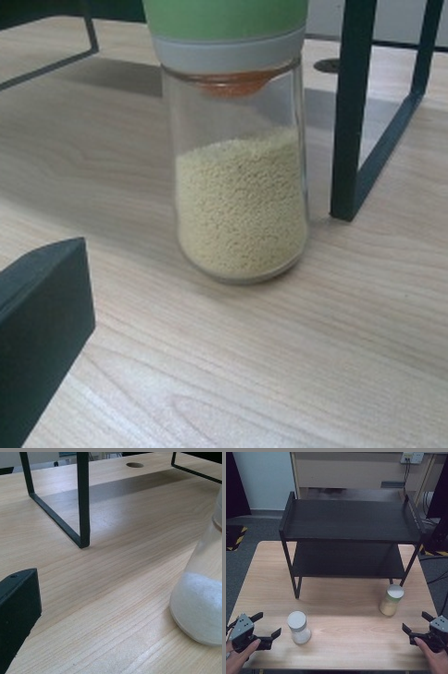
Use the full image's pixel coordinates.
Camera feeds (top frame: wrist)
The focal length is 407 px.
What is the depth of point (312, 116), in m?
0.333
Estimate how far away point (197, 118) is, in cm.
14.7
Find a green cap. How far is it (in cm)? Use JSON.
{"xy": [228, 21], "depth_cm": 12.1}
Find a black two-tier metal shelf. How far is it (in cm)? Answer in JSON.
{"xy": [361, 112], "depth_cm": 18.3}
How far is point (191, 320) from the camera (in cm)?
17.9
